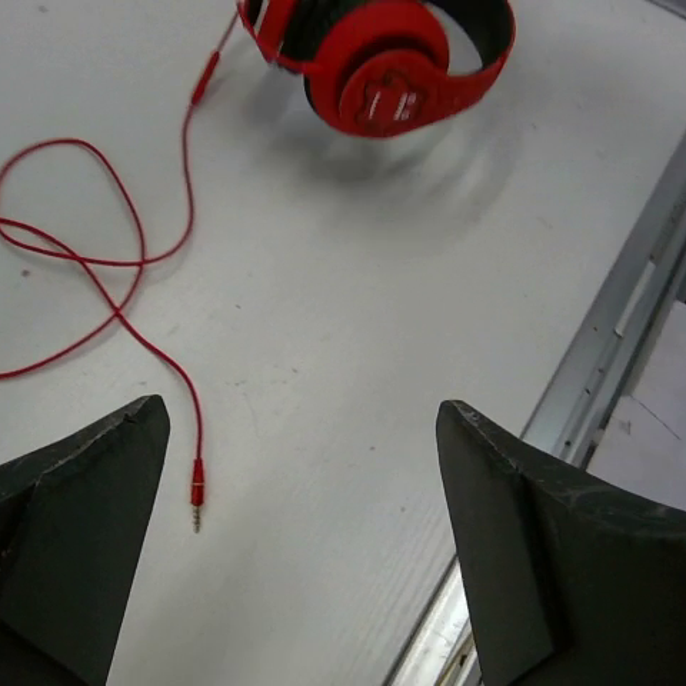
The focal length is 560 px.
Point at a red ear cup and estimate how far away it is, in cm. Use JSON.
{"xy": [382, 53], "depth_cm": 31.0}
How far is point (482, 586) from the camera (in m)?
0.107
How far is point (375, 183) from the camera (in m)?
0.409
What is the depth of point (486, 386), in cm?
35.2
